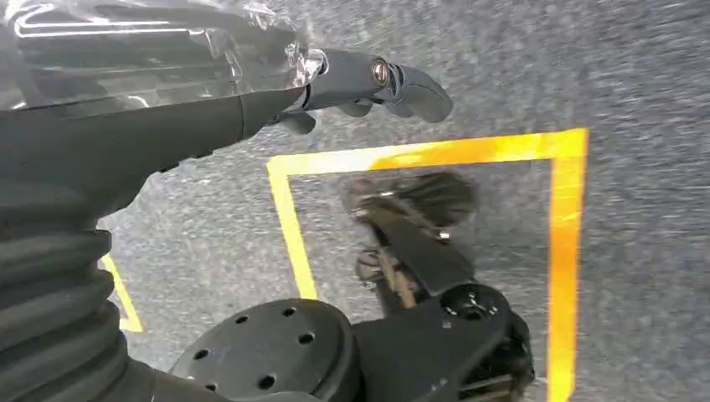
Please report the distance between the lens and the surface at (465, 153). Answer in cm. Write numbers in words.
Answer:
Fifty-three centimetres
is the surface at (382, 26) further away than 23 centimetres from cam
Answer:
Yes
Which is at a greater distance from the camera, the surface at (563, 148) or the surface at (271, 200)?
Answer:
The surface at (271, 200)
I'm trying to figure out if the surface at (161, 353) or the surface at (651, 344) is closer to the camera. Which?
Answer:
The surface at (651, 344)
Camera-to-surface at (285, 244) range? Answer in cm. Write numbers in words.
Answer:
Seventy-one centimetres
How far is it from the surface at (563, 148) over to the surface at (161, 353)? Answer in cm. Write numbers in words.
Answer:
One hundred fifteen centimetres
